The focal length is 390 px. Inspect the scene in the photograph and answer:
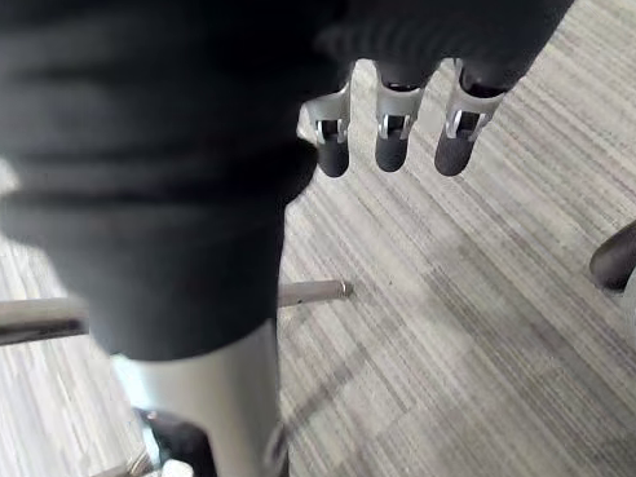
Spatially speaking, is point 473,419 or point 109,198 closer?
point 109,198

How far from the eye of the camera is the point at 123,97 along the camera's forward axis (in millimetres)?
49

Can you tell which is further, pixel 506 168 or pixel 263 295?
pixel 506 168

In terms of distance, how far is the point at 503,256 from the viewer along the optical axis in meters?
0.577

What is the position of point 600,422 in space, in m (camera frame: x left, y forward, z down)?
(-0.366, 0.492, 0.238)

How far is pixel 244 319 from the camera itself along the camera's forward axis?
0.076 m

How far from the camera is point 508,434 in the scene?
1.786ft

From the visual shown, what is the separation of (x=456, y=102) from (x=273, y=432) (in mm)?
122

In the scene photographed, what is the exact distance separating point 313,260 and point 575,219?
1.408 ft

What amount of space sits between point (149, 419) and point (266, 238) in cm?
4.8

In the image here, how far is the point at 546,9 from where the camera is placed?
72 millimetres

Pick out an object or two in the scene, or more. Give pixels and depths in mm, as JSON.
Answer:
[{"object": "thin metal bar", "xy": [312, 291], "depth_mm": 613}]

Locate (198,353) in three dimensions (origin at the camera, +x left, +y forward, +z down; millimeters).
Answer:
(23, 75, 22)

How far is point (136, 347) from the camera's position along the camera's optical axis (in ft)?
0.240

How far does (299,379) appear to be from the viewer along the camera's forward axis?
2.416 feet

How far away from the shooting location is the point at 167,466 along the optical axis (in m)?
0.089

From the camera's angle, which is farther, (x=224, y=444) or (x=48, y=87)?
(x=224, y=444)

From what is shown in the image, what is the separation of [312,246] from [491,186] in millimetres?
333
